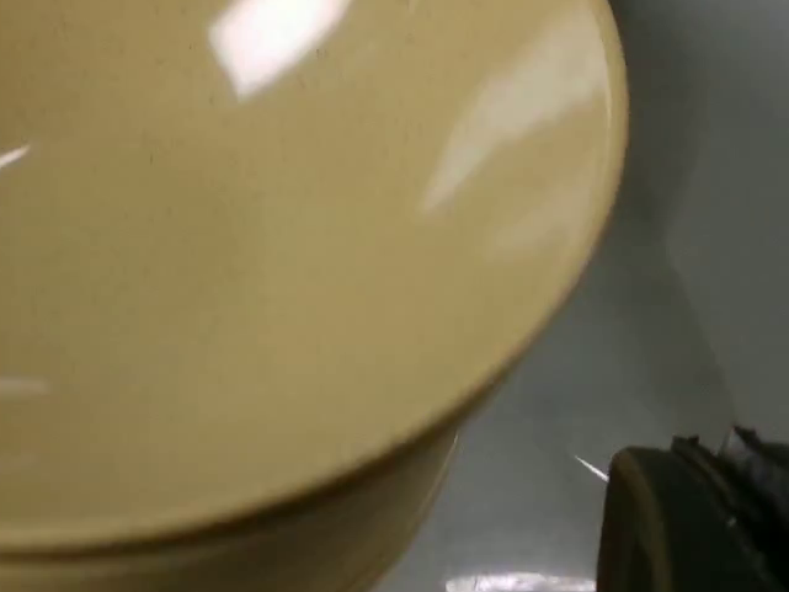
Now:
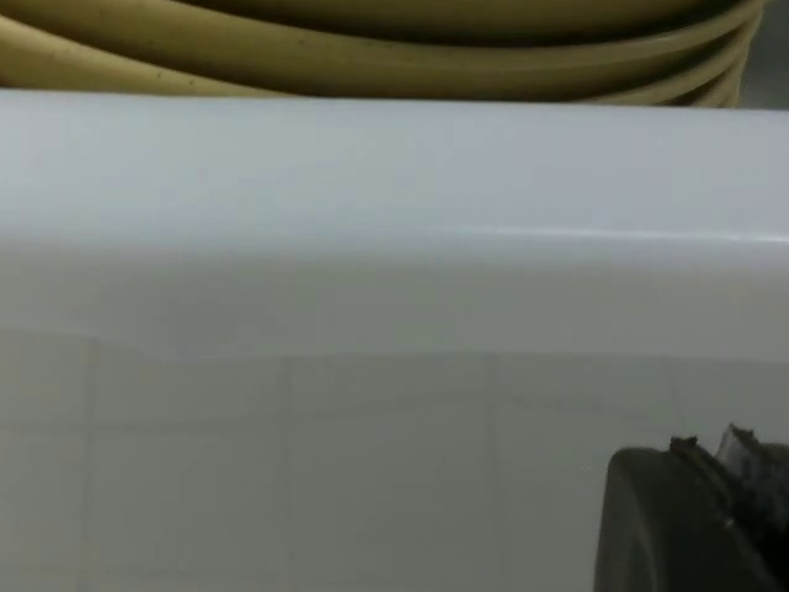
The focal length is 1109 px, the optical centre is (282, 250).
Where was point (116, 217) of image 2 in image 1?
out of view
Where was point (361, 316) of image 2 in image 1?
out of view
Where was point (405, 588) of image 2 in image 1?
out of view
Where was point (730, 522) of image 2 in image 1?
on the gripper
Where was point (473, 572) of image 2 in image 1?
out of view
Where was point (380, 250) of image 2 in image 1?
out of view
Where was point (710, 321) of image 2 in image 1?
out of view
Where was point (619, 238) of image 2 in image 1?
out of view
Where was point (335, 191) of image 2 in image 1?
out of view
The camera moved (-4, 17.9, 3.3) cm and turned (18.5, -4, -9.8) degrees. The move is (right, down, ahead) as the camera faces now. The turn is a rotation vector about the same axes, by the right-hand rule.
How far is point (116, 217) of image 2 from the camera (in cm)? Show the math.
Match in image 1: out of view, so can't triangulate
Estimated depth ≈ 12.3 cm
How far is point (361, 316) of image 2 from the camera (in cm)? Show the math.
Match in image 1: out of view, so can't triangulate
Estimated depth ≈ 12.7 cm
